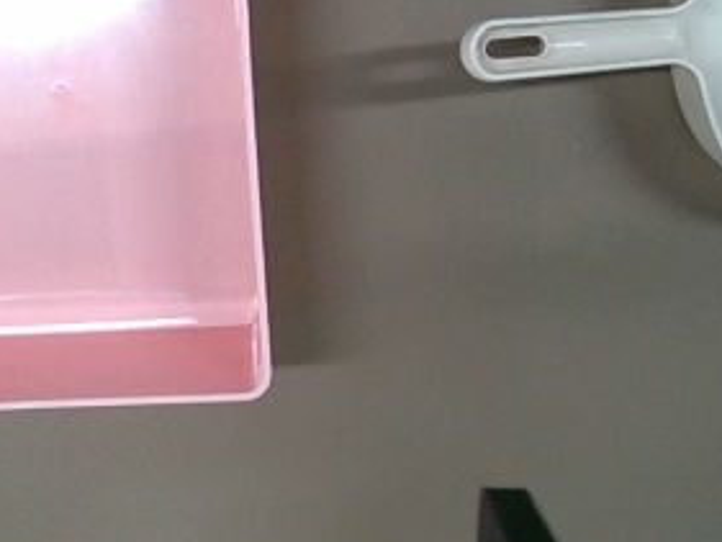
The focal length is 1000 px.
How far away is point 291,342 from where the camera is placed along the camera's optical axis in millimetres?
615

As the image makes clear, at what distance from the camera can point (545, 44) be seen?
520mm

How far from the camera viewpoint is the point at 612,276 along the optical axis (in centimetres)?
62.0

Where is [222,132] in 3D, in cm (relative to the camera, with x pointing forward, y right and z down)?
(58.2, -8.3, -8.2)

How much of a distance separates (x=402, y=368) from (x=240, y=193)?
0.146 m

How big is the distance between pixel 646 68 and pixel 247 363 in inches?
11.29

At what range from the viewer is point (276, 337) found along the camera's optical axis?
2.013 ft

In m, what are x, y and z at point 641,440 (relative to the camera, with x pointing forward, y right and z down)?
(0.644, 0.169, 0.102)

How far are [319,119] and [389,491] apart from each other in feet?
0.774

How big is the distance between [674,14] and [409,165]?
6.55 inches

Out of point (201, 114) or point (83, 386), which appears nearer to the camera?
point (83, 386)

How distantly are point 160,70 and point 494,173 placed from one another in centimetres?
20.7

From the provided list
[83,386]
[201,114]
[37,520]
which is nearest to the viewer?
[83,386]

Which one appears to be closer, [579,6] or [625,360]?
[579,6]

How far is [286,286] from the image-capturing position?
1.990ft

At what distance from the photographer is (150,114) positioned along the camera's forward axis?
22.69 inches

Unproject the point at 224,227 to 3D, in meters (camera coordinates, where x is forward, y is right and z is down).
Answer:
(0.595, -0.082, -0.027)

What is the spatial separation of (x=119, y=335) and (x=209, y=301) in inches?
2.28

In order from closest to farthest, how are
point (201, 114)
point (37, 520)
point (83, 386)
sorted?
1. point (83, 386)
2. point (201, 114)
3. point (37, 520)

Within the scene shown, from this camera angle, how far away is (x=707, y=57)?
0.591 metres

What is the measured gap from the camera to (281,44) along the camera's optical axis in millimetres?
574

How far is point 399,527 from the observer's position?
647 mm
